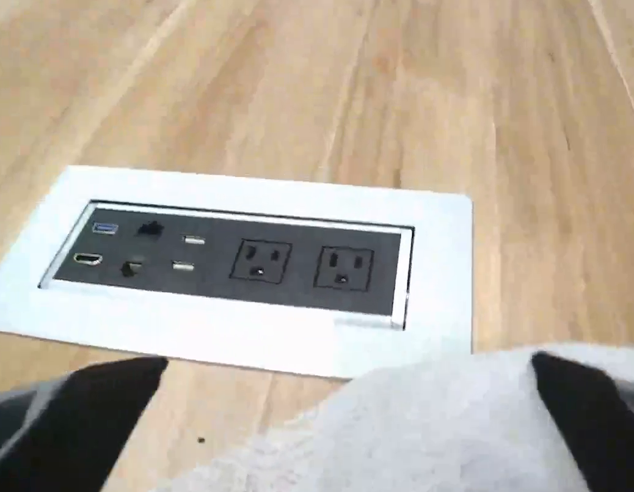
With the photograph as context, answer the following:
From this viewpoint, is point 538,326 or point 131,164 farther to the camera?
point 131,164

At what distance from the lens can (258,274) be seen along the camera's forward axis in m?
0.300

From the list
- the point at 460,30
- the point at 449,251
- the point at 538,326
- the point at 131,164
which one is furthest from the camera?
the point at 460,30

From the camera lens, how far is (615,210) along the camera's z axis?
0.310 metres

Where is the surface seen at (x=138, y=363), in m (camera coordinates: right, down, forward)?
(-0.033, 0.022, 0.111)

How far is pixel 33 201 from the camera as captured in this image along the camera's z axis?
1.147 feet

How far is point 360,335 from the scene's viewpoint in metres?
0.272

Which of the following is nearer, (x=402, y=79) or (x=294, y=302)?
(x=294, y=302)

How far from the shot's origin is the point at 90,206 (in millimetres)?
343

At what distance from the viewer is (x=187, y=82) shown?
0.425 meters

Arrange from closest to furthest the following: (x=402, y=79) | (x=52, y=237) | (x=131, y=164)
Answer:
(x=52, y=237)
(x=131, y=164)
(x=402, y=79)

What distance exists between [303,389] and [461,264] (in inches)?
3.98

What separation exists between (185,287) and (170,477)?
3.72 inches

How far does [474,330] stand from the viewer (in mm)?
268

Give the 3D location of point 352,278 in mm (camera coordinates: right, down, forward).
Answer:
(17, 16, 293)

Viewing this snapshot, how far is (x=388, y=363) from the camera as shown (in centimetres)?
26.1

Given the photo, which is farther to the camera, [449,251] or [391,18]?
[391,18]

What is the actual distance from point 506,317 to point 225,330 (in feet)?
0.429

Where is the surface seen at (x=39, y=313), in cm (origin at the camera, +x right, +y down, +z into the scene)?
(-13.8, 3.4, 29.3)

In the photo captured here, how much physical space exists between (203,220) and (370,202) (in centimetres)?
9.3

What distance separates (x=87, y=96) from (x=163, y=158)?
0.339 ft

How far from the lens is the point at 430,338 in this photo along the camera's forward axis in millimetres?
267

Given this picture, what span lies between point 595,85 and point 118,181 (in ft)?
1.058
